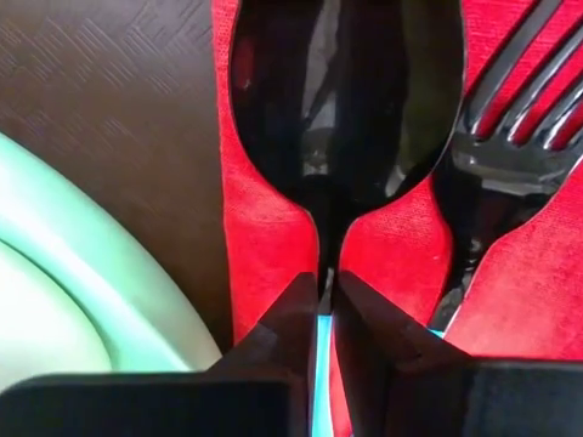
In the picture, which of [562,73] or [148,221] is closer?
[562,73]

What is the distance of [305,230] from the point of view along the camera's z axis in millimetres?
106

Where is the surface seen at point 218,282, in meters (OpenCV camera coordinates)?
(-0.025, 0.022, 0.133)

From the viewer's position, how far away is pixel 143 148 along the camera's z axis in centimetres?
10.9

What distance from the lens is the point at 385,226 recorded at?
101 mm

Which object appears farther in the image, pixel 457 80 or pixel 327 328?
pixel 327 328

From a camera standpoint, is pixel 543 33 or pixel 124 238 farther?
pixel 124 238

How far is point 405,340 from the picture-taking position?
0.215 feet

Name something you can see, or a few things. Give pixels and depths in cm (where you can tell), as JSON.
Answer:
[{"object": "teal-handled spoon", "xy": [344, 97], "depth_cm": 8.5}, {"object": "teal handle", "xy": [323, 352]}]

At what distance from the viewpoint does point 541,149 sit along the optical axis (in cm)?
8.7

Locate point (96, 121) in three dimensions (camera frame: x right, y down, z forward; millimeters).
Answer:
(-55, -27, 108)

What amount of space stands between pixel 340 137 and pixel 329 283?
38 millimetres

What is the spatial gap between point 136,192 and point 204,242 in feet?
0.09

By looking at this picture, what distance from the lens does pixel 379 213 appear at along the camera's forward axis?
0.327ft

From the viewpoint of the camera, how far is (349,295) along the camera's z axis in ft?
0.28

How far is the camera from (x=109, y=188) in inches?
4.74

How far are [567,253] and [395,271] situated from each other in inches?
1.67

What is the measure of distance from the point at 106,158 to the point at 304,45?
0.07m
